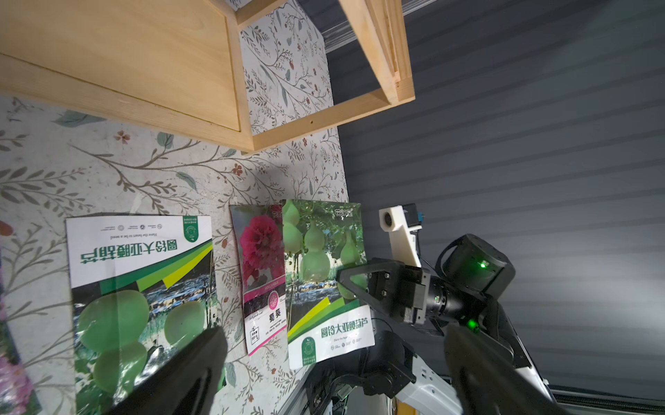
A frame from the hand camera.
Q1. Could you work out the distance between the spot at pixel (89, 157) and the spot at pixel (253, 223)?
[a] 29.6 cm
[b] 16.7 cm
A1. [b]

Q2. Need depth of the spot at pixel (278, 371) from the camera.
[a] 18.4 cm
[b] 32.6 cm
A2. [b]

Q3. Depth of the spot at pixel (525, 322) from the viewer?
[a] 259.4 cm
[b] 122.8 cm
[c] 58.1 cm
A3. [c]

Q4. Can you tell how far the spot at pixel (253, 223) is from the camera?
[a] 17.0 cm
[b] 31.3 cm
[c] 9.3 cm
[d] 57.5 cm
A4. [b]

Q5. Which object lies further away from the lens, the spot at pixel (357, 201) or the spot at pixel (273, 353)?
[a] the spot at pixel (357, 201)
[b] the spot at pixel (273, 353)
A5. [a]

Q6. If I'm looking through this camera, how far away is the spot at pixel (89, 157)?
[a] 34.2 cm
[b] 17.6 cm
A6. [b]

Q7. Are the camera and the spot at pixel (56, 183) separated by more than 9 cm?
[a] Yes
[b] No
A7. [a]

